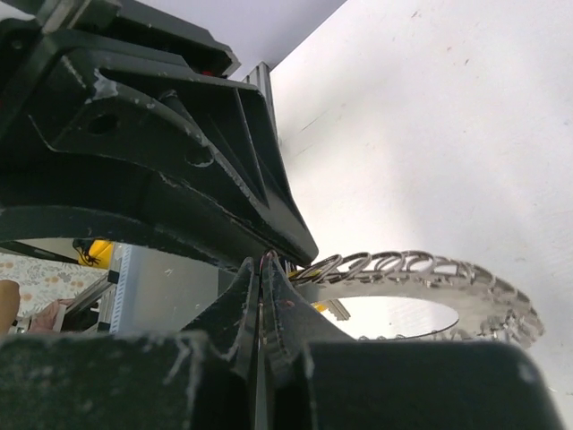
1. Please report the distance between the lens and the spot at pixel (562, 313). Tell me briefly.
That's 279 mm.
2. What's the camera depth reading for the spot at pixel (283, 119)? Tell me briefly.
About 635 mm from the camera.
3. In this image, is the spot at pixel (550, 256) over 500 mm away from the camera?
no
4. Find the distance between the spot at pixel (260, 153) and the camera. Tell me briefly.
It's 168 mm away.
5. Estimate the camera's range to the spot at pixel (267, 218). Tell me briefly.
147 mm from the camera.
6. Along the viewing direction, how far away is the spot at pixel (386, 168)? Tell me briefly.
Maybe 443 mm.
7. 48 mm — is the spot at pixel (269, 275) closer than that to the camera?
no
